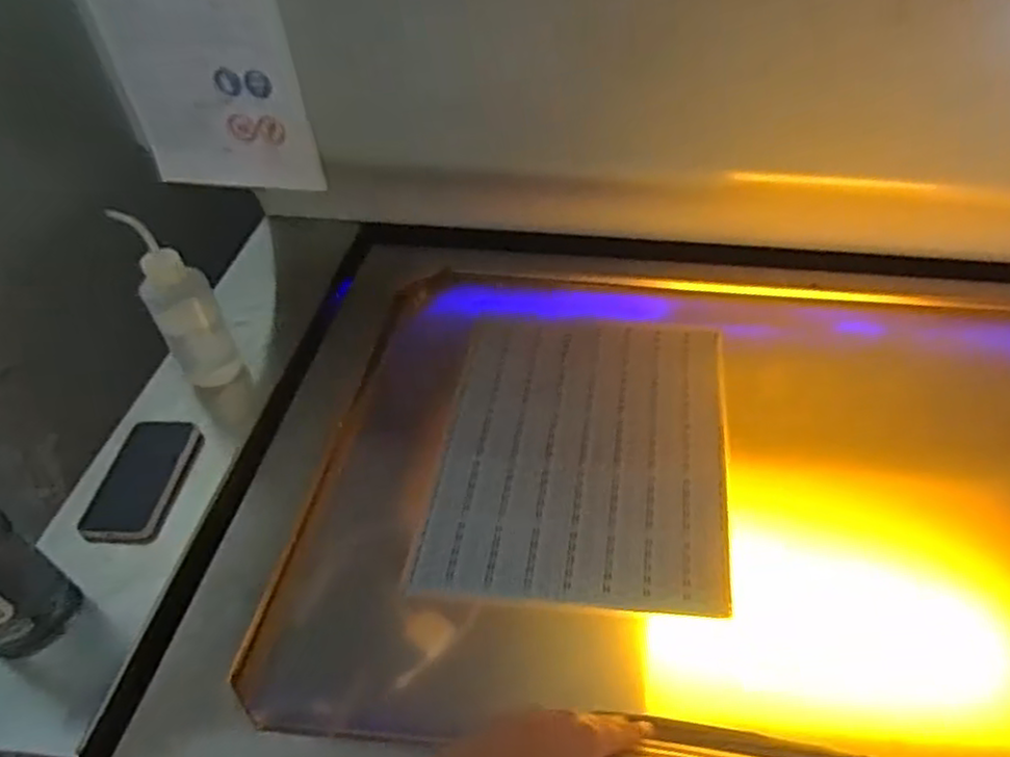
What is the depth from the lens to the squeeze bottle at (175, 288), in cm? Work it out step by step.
Edge pixels: (124, 213), (218, 389)
Actual size across the view ≈ 23.6 cm
Apparent size = √((218 − 124)² + (389 − 213)²) = 200 px
Focal length ≈ 720 px
Distance from the camera = focal length × actual size / apparent size = 720 × 23.6 / 200 = 85.0 cm
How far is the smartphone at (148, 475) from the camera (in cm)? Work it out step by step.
Edge pixels: (178, 420), (109, 544)
Actual size across the view ≈ 15.8 cm
Apparent size = √((178 − 109)² + (544 − 420)²) = 142 px
Distance from the camera = focal length × actual size / apparent size = 720 × 15.8 / 142 = 80.1 cm
